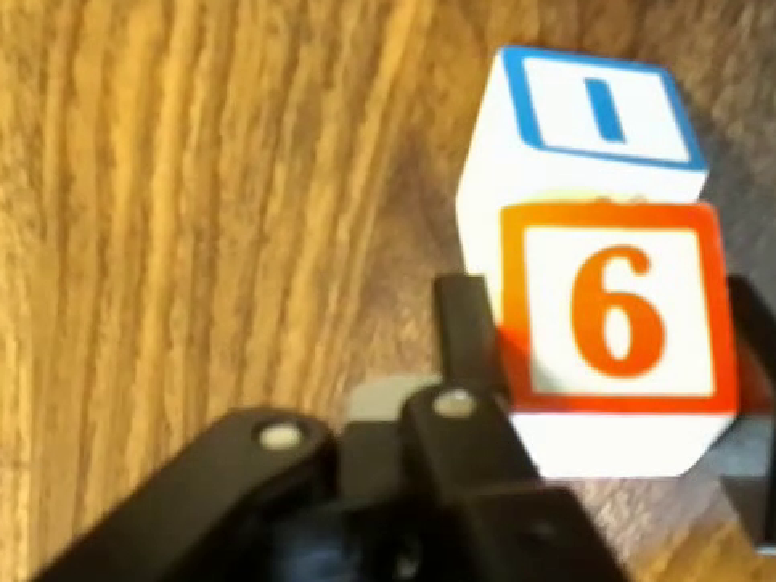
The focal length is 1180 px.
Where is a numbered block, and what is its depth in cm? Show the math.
Location: (619, 343)
Edges: (615, 202), (622, 476)
Span in pixels = √((622 - 615)² + (476 - 202)²) = 274 px
Actual span ≈ 3.6 cm
Distance from the camera = focal length · actual span / span in pixels = 1180 · 3.6 / 274 = 15.5 cm
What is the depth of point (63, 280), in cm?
23.9
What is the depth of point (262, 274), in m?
0.231
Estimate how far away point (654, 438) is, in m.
0.147
